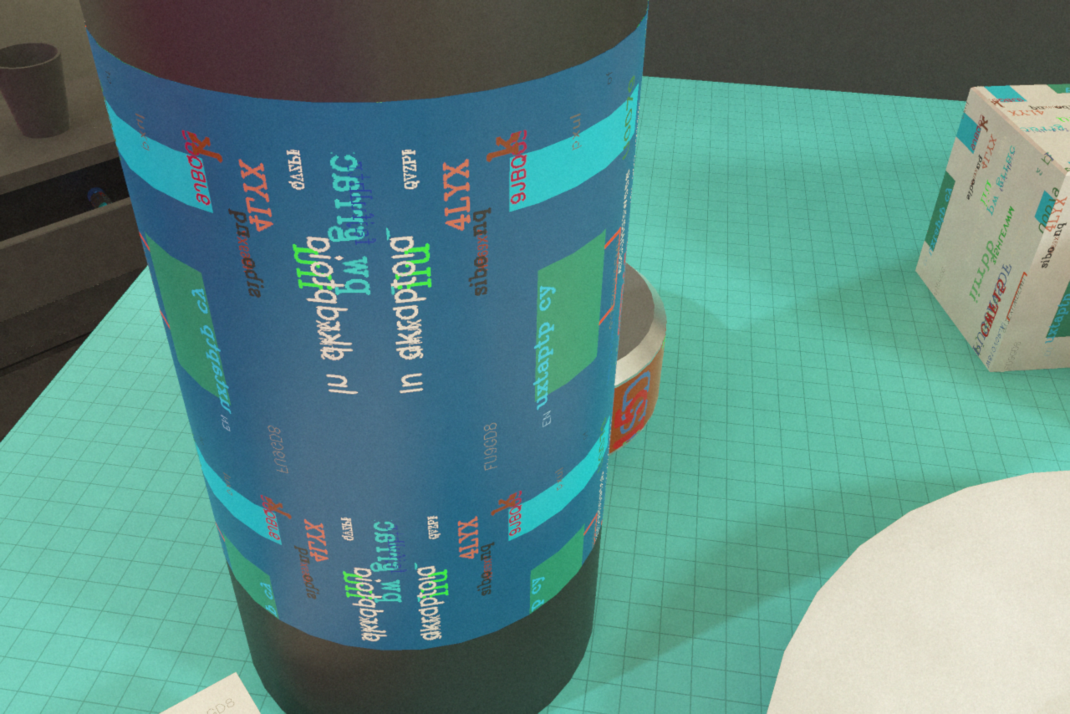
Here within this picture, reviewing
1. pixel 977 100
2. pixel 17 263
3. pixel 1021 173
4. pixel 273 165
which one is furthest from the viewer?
pixel 17 263

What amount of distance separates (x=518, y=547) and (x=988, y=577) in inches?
5.08

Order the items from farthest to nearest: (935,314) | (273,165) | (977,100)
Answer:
(935,314)
(977,100)
(273,165)

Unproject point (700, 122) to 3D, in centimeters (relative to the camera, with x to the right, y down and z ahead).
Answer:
(7.9, -11.2, 48.1)

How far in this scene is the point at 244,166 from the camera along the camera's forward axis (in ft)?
0.444

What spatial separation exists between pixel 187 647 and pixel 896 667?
6.59 inches

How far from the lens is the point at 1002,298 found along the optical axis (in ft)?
1.063

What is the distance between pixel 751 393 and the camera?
1.064 ft

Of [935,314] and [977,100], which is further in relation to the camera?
[935,314]

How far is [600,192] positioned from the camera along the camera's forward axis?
0.516 feet

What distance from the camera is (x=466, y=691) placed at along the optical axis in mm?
212

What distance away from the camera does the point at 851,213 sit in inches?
16.36

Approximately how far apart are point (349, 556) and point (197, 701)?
0.060 m

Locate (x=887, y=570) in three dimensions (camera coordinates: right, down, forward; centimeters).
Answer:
(8.4, 5.1, 24.1)

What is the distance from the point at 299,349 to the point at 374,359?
12mm

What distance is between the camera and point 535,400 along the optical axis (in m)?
0.170

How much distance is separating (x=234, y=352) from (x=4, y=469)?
0.567ft

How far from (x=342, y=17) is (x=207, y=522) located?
191 mm

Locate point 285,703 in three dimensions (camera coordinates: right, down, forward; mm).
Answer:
(-57, 79, 228)

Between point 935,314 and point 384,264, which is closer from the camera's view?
point 384,264

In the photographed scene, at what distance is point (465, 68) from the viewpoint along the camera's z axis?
12.8cm

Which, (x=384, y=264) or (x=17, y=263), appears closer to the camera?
(x=384, y=264)

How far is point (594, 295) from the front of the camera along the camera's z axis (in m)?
0.170
